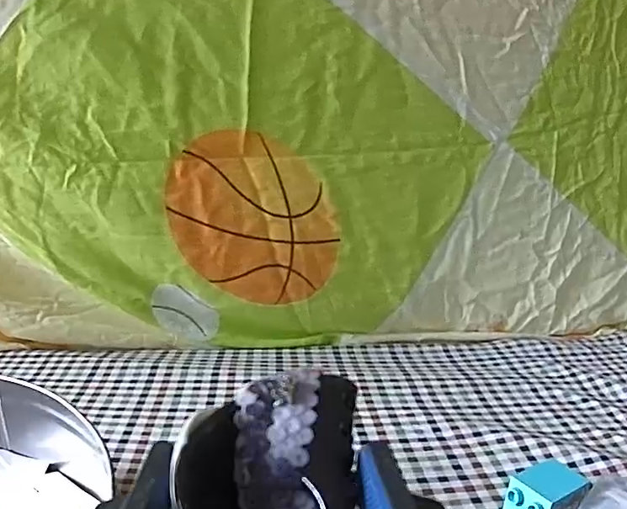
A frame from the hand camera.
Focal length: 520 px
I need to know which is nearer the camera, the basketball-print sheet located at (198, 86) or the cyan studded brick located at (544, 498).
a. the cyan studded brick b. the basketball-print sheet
a. the cyan studded brick
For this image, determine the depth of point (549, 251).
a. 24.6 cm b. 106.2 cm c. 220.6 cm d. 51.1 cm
d. 51.1 cm
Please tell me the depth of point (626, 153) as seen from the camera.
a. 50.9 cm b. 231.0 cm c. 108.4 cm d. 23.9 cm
a. 50.9 cm
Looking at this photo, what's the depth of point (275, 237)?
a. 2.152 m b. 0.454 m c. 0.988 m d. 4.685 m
b. 0.454 m
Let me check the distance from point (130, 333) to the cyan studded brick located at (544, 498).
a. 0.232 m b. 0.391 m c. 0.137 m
b. 0.391 m
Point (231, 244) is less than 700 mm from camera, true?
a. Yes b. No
a. Yes
